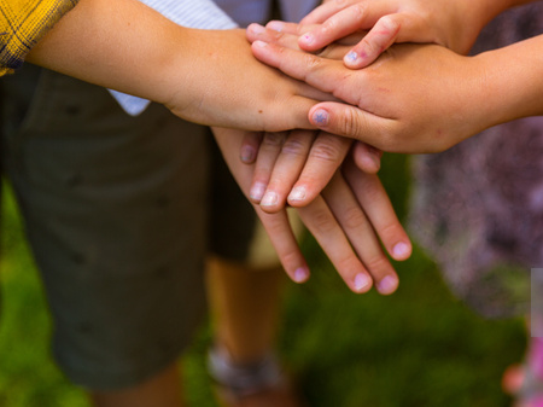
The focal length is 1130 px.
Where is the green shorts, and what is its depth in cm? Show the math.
Position in the image: (117, 222)
Opposite edges: (69, 77), (163, 367)
Span in pixels = √((163 − 69)² + (367 − 77)²) = 305 px
Real span ≈ 25.1 cm
Distance = focal length × real span ÷ span in pixels = 1130 × 25.1 ÷ 305 = 93.0 cm
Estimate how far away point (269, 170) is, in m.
0.797
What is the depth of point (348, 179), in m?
0.830
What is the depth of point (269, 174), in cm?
79.4
